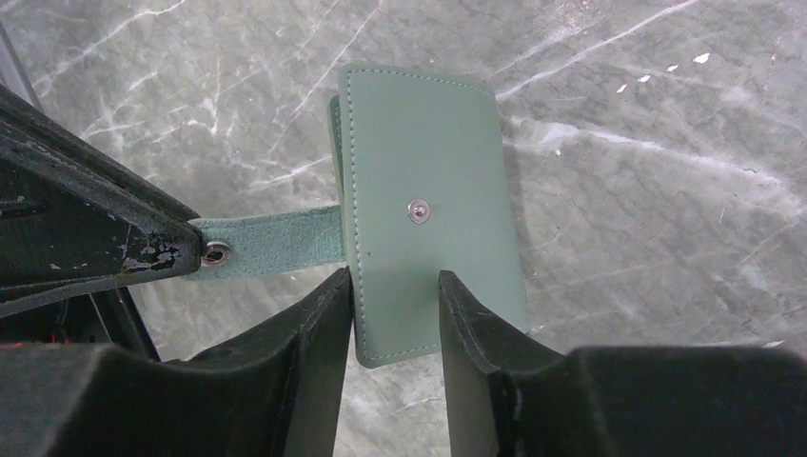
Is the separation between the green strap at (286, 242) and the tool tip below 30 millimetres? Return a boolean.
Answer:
False
